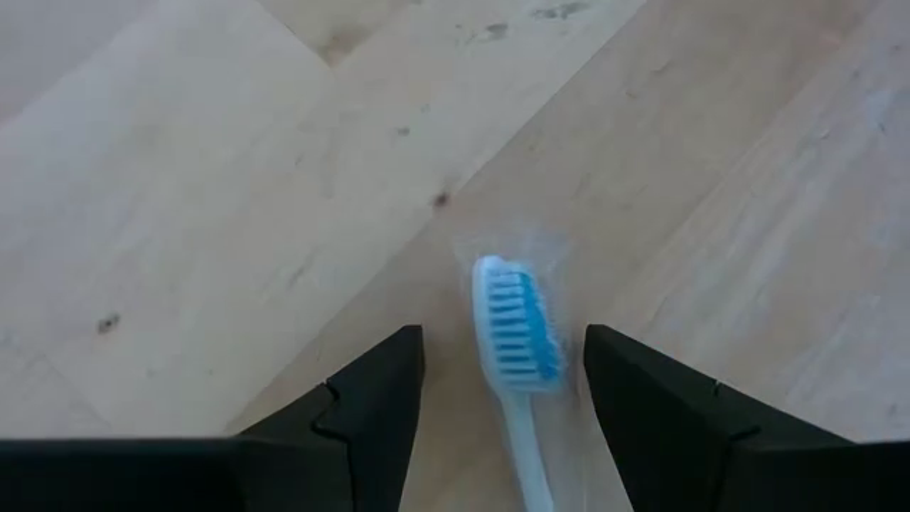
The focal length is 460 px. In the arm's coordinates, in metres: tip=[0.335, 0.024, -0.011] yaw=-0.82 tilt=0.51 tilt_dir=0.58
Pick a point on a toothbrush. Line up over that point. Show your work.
Toothbrush: pixel (516, 334)
Where the gripper would land: (501, 341)
Offset right in the image ≈ 0.001 m
Offset up in the image ≈ 0.001 m
Image right, in the arm's axes = (cos(yaw), sin(yaw)) = (cos(-0.82), sin(-0.82)) = (0.682, -0.731)
Image up, in the arm's axes = (-sin(yaw), cos(yaw)) = (0.731, 0.682)
Move = offset right * image right + offset up * image up = 0.001 * (0.682, -0.731) + 0.001 * (0.731, 0.682) = (0.001, 0.000) m
New position = tip + move = (0.335, 0.024) + (0.001, 0.000) = (0.336, 0.024) m
Distance to move = sqrt(0.001^2 + 0.000^2) = 0.001 m
Already lined up (within 0.02 m)? 0.001 < 0.02, so yes
